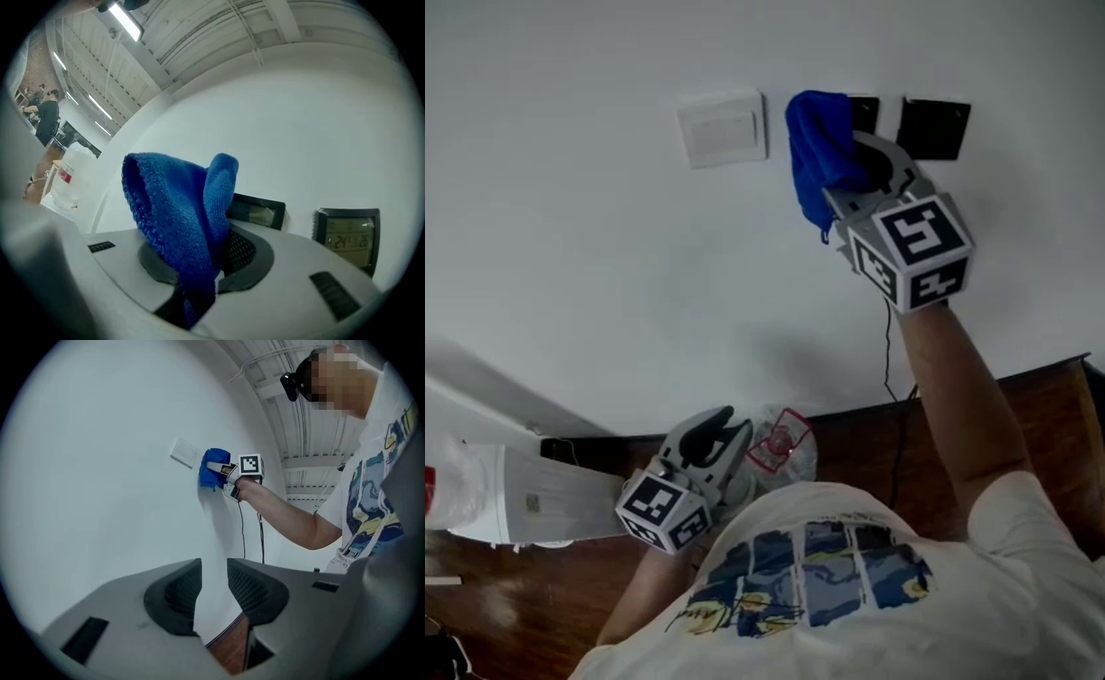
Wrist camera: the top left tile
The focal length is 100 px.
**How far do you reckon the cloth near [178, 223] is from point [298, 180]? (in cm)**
About 12.9 centimeters

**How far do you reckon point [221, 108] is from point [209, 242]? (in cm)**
About 34.2 centimeters

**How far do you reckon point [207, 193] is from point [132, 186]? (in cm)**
About 5.4 centimeters

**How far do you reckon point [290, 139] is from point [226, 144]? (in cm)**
About 11.7 centimeters

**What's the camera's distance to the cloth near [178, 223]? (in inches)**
About 2.0 inches

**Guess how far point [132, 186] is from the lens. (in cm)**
About 5.3 centimeters

